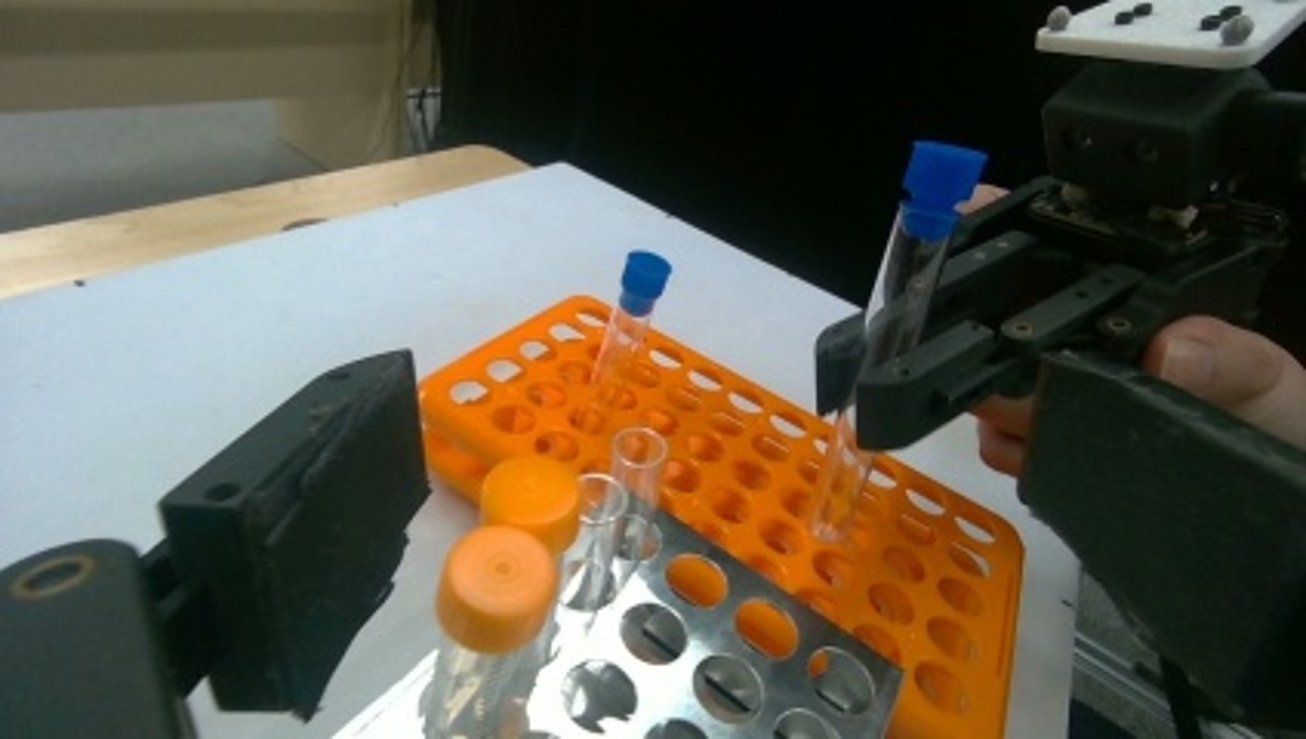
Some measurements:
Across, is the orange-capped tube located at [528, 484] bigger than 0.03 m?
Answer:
no
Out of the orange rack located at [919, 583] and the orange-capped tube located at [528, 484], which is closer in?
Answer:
the orange-capped tube
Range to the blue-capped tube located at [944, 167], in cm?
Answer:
14.9 cm
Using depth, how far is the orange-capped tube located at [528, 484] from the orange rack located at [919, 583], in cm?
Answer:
17.9 cm
